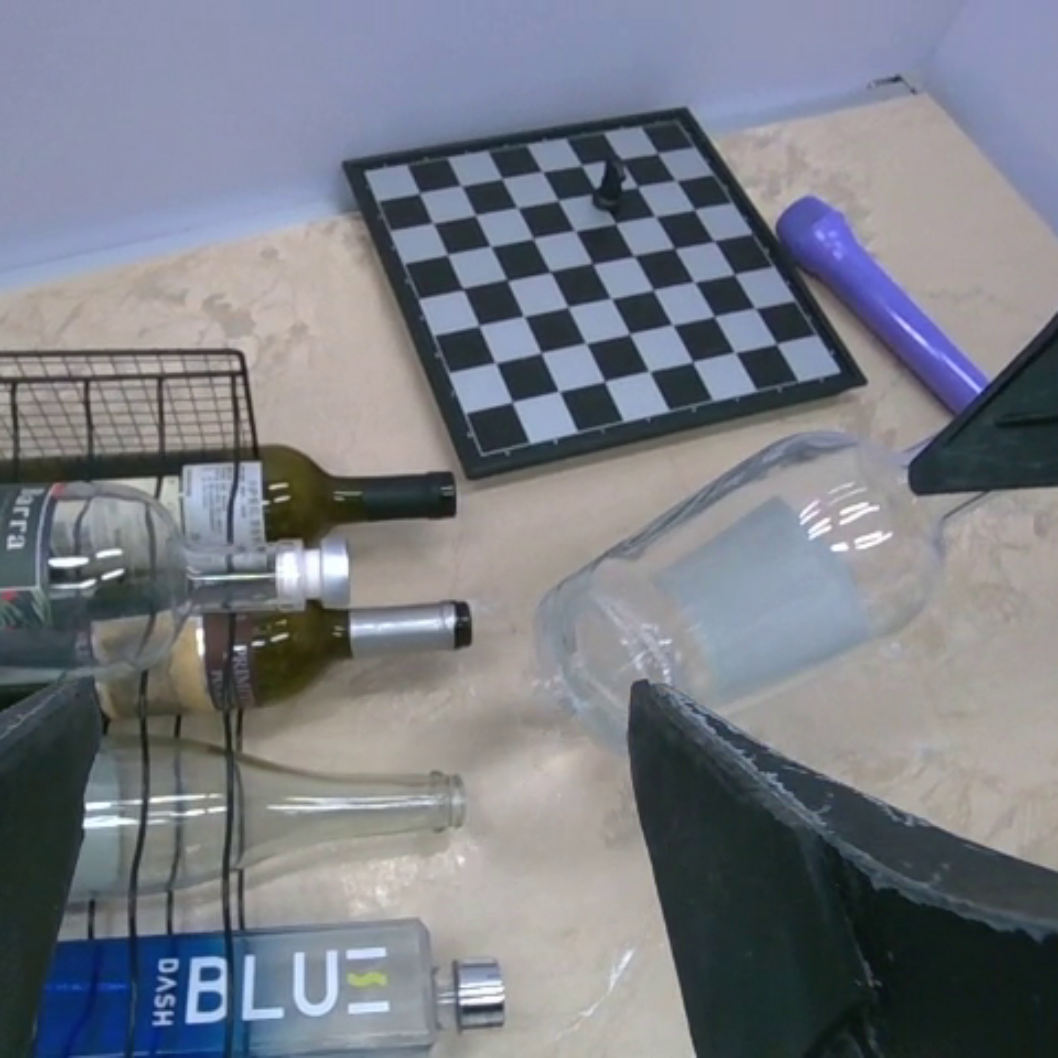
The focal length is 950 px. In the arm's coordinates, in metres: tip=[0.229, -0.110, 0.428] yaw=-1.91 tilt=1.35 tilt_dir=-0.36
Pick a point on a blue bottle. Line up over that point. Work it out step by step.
Blue bottle: pixel (338, 990)
Going straight down, the gripper lands at: (346, 944)
Error right in the picture: about -0.003 m
Error up in the picture: about -0.020 m
Picture right, in the arm's axes = (cos(yaw), sin(yaw)) = (cos(-1.91), sin(-1.91)) = (-0.333, -0.943)
Picture up, in the arm's axes = (-sin(yaw), cos(yaw)) = (0.943, -0.333)
Move = error right * picture right + error up * picture up = -0.003 * (-0.333, -0.943) + (-0.020) * (0.943, -0.333) = (-0.018, 0.009) m
New position = tip + move = (0.229, -0.110) + (-0.018, 0.009) = (0.211, -0.101) m
Distance to move = sqrt((-0.018)^2 + 0.009^2) = 0.02012 m
Lined up before moving (within 0.02 m)? 0.02012 >= 0.02, so no
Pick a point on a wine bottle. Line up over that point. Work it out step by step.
Wine bottle: pixel (245, 501)
Going straight down, the gripper lands at: (346, 944)
Error right in the picture: about -0.064 m
Error up in the picture: about 0.234 m
Picture right, in the arm's axes = (cos(yaw), sin(yaw)) = (cos(-1.91), sin(-1.91)) = (-0.333, -0.943)
Picture up, in the arm's axes = (-sin(yaw), cos(yaw)) = (0.943, -0.333)
Move = error right * picture right + error up * picture up = -0.064 * (-0.333, -0.943) + 0.234 * (0.943, -0.333) = (0.242, -0.018) m
New position = tip + move = (0.229, -0.110) + (0.242, -0.018) = (0.471, -0.128) m
Distance to move = sqrt(0.242^2 + (-0.018)^2) = 0.243 m
Lined up before moving (within 0.02 m)? 0.243 >= 0.02, so no
